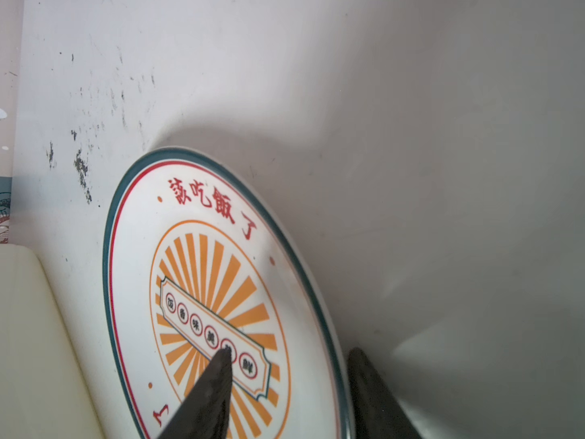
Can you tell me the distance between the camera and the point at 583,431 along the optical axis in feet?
0.215

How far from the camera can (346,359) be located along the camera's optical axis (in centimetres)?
10.1

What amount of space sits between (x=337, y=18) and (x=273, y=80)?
1.18 inches

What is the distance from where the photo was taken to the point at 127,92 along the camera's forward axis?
0.173 m

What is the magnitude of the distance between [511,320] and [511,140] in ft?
0.138

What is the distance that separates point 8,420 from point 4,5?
1.295ft

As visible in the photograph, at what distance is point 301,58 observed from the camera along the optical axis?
9.4 centimetres

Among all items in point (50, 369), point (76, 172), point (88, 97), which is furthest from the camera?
point (50, 369)

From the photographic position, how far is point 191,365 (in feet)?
0.509

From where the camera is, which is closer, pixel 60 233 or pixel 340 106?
pixel 340 106

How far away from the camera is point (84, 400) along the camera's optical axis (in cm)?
28.0

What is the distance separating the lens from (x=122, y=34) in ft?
0.551

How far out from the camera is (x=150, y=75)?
0.154 metres

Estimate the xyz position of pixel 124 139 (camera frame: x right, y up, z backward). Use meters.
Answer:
(-0.116, 0.052, -0.183)

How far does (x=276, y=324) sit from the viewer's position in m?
0.107

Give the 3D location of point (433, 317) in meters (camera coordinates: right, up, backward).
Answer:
(0.041, -0.027, -0.081)

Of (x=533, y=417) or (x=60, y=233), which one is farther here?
(x=60, y=233)

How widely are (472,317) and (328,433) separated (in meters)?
0.060

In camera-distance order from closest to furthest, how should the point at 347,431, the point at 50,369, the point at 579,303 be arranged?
the point at 579,303, the point at 347,431, the point at 50,369

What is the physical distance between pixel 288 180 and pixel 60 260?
330mm

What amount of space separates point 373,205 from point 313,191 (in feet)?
0.074

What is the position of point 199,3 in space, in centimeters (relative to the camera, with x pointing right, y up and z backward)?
(-4.3, 9.4, -12.1)

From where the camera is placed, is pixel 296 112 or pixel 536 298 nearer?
pixel 536 298
